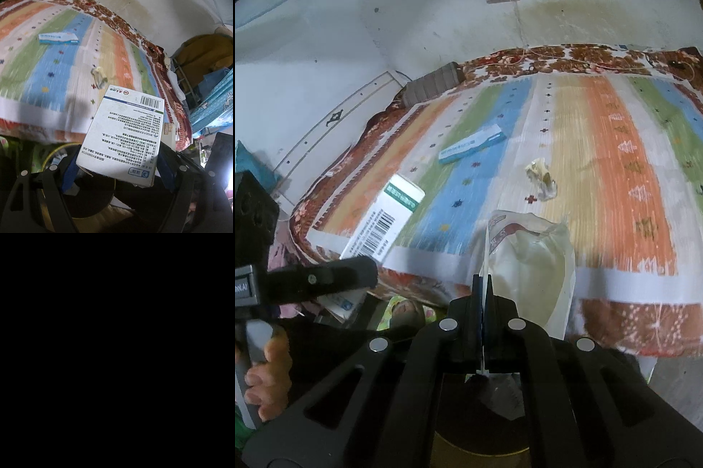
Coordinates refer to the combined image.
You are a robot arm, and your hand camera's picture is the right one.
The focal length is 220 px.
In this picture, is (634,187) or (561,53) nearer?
(634,187)

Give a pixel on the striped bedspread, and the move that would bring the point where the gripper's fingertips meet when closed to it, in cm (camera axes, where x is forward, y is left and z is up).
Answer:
(626, 144), offset (21.8, -32.0, 21.9)

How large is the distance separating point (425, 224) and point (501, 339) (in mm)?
364

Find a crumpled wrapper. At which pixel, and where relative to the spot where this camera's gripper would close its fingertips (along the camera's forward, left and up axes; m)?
(541, 178), offset (0.212, -0.112, 0.124)

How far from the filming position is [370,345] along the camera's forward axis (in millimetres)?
67

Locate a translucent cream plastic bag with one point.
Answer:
(532, 263)

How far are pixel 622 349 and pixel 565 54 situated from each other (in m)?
1.175

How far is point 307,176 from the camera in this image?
0.922 meters

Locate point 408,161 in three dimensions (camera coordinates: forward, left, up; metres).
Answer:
(0.627, 0.184, 0.216)

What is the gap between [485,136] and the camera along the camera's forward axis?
0.528 m

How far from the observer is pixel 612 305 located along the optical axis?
22.4cm

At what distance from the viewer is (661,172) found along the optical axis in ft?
0.917

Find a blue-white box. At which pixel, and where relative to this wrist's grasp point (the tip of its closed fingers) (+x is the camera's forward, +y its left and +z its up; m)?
(471, 144), offset (0.404, 0.002, 0.261)

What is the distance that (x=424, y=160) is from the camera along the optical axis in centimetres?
58.9

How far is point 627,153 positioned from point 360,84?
151.9 centimetres

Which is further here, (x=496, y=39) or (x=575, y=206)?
(x=496, y=39)

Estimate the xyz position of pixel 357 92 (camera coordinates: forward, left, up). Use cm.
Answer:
(107.5, 73.6, 90.3)

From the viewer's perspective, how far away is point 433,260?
1.207 feet

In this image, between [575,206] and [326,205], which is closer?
[575,206]

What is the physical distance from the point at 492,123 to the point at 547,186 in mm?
346

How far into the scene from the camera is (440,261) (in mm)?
361
